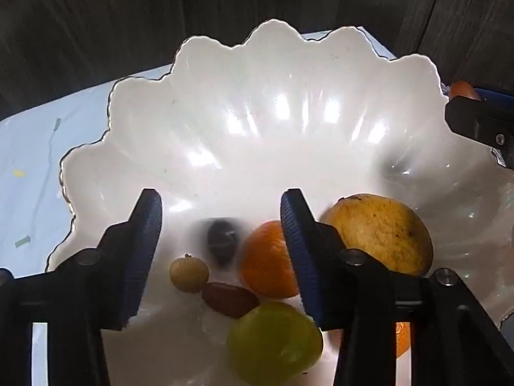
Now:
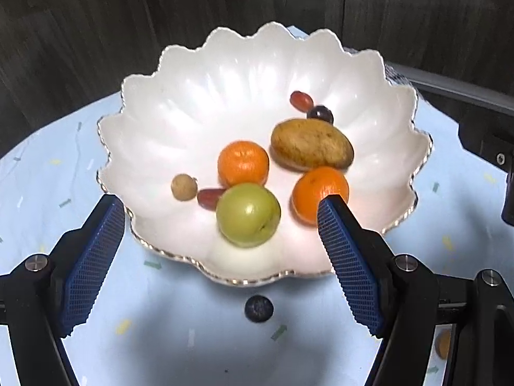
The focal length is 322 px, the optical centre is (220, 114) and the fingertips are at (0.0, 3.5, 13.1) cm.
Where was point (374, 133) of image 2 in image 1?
[464, 228]
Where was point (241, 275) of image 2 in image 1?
out of view
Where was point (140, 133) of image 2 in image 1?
[131, 170]
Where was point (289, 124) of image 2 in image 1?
[360, 208]
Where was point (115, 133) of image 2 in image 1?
[88, 179]
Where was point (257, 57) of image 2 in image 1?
[319, 73]
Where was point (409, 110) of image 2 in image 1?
out of view
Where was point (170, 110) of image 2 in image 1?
[181, 137]
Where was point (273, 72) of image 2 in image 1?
[338, 100]
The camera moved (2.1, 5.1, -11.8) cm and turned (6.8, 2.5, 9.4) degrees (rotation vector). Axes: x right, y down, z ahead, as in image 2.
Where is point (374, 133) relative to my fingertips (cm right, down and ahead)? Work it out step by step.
Same point in image 1: (464, 228)
Lens distortion: too large to triangulate
Estimated depth: about 28.4 cm
Right of the camera: about 14.7 cm
Down from the camera: about 1.8 cm
Offset = (right, down, depth) - fingertips = (14.7, 1.8, 28.4) - (0.0, 3.5, 13.1) = (14.7, -1.7, 15.3) cm
Between the fingers? no
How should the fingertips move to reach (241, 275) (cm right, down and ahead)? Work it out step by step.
Same point in image 1: out of view, so can't triangulate
Estimated depth: about 17.4 cm
Right of the camera: about 1.2 cm
Down from the camera: about 9.6 cm
Offset = (right, down, depth) - fingertips = (1.2, 9.6, 17.4) - (0.0, 3.5, 13.1) = (1.2, 6.1, 4.3) cm
Between the fingers? no
